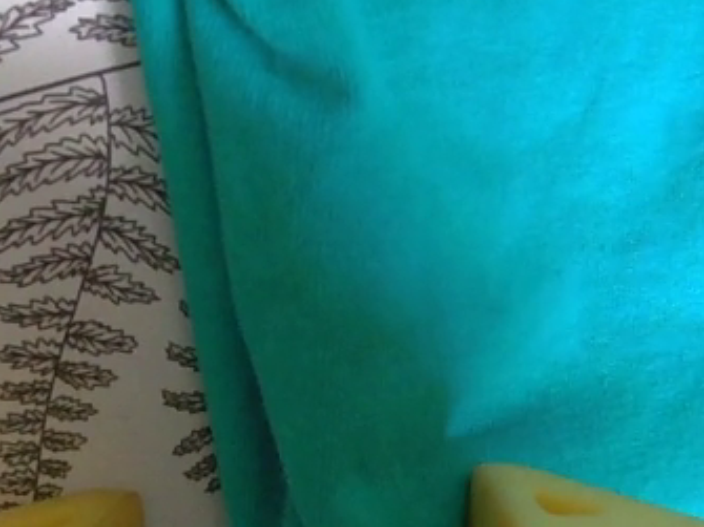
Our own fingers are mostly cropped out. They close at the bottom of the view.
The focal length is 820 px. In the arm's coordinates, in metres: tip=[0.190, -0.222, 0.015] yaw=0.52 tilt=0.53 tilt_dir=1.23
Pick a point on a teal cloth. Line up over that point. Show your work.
Teal cloth: pixel (543, 7)
Spot straight below the gripper: (302, 502)
Gap right in the image ≈ 0.029 m
Gap up in the image ≈ 0.056 m
Image right, in the arm's axes = (cos(yaw), sin(yaw)) = (cos(0.52), sin(0.52)) = (0.868, 0.497)
Image up, in the arm's axes = (-sin(yaw), cos(yaw)) = (-0.497, 0.868)
Move = gap right × image right + gap up × image up = 0.029 × (0.868, 0.497) + 0.056 × (-0.497, 0.868) = (-0.003, 0.063) m
New position = tip + move = (0.190, -0.222) + (-0.003, 0.063) = (0.187, -0.159) m
Length of the move = √((-0.003)² + 0.063²) = 0.063 m
Lined up to begin with (within 0.02 m)? 0.063 ≥ 0.02, so no
